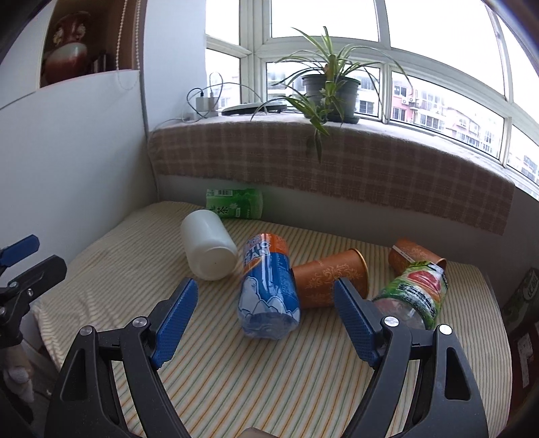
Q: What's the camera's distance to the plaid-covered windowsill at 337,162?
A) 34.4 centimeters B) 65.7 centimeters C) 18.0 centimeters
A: A
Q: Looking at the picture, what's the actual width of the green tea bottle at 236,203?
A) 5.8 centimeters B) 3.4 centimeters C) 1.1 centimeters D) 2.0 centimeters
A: A
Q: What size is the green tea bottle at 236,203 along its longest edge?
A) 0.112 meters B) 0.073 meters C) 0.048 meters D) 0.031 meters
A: A
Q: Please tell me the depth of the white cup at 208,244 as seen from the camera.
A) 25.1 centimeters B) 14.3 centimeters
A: A
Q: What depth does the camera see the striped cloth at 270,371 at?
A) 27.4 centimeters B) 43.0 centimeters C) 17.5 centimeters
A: C
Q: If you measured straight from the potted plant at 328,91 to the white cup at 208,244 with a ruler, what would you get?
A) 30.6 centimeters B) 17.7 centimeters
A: A
